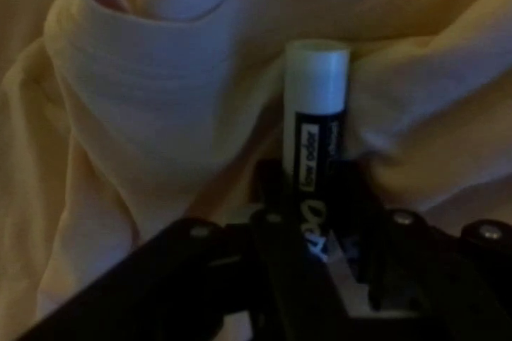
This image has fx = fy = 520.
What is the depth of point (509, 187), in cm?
14.9
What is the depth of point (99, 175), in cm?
17.7
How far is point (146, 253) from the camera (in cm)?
11.1
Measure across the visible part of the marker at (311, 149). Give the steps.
Actual size: about 1.7 cm
Edges: (283, 148), (339, 150)
Size in the image = sqrt((339 - 283)^2 + (150 - 148)^2) = 56 px
